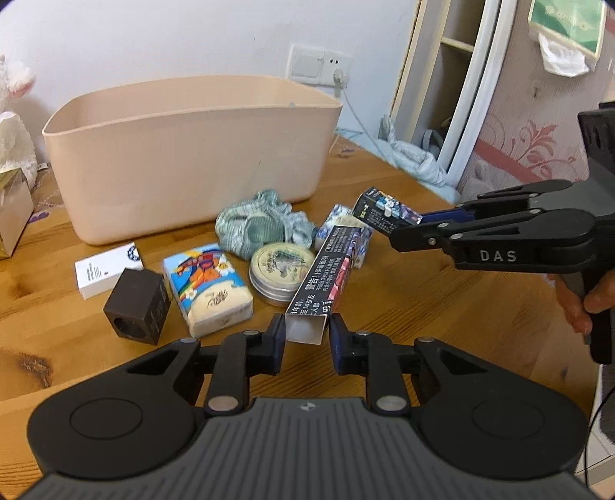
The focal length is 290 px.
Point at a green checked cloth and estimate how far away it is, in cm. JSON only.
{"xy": [261, 227], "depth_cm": 23.1}
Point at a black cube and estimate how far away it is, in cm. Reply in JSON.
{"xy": [138, 306], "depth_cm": 15.2}
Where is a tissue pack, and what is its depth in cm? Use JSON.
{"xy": [208, 287], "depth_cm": 18.7}
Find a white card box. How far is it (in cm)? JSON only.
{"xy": [108, 269], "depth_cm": 18.6}
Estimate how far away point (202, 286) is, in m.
0.19
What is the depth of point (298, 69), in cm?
52.6
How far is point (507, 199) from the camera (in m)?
0.18
